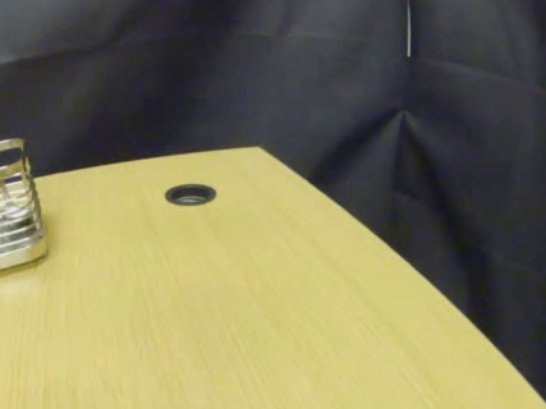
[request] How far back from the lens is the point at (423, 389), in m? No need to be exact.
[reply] Maybe 0.22m.
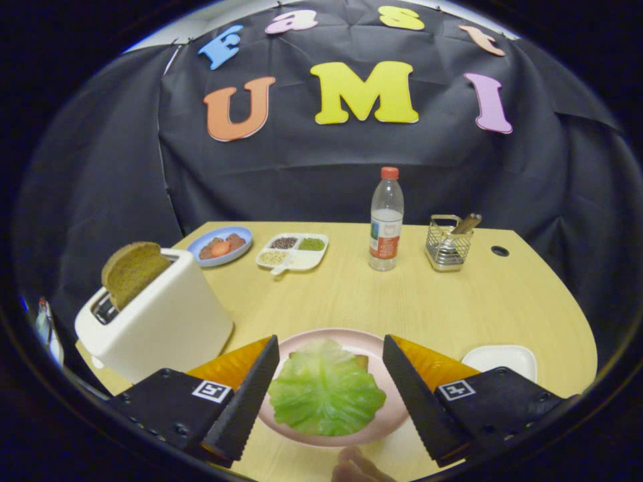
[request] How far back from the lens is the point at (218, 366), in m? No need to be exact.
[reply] Maybe 0.09m.
